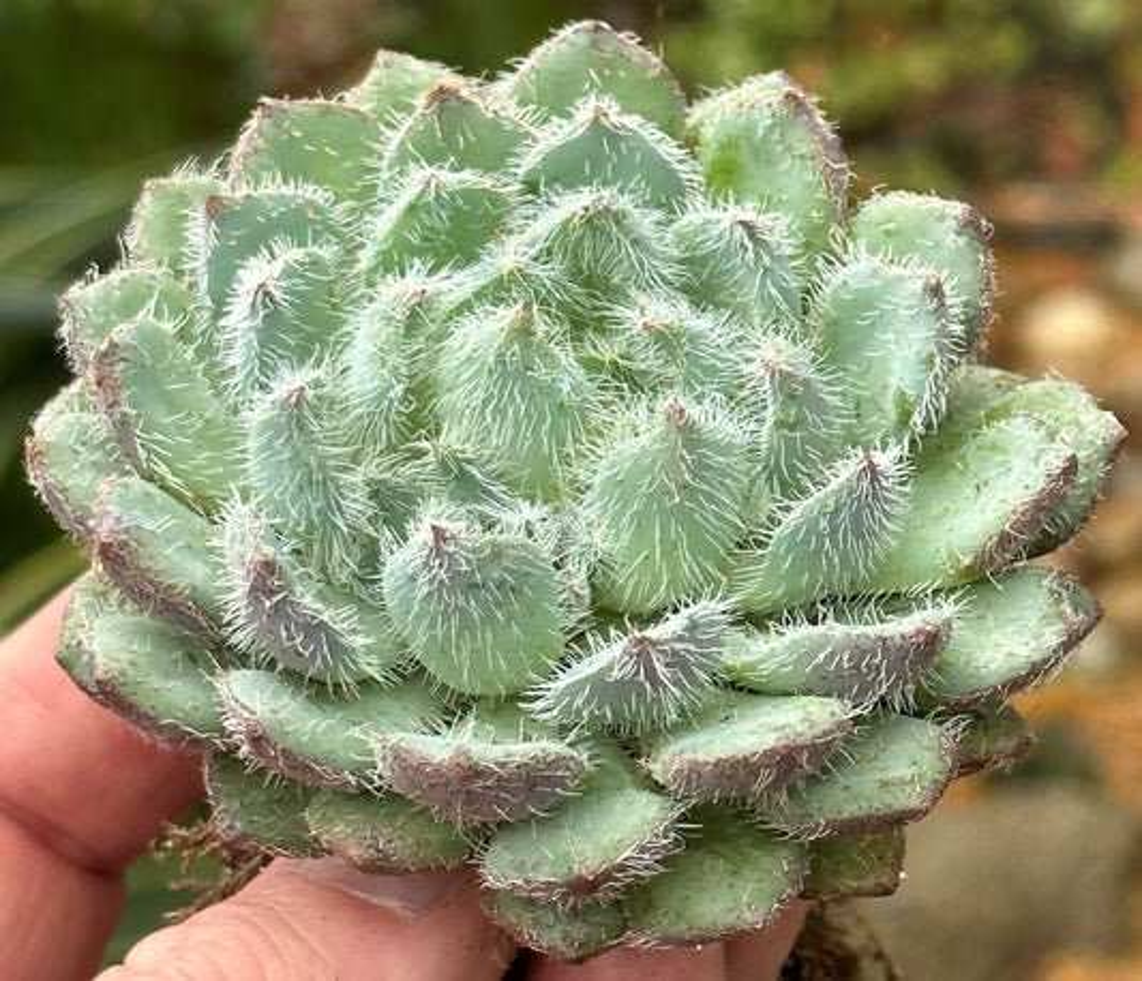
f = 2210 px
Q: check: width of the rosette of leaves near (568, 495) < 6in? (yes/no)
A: Yes
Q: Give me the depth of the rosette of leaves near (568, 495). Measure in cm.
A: ~18.7cm
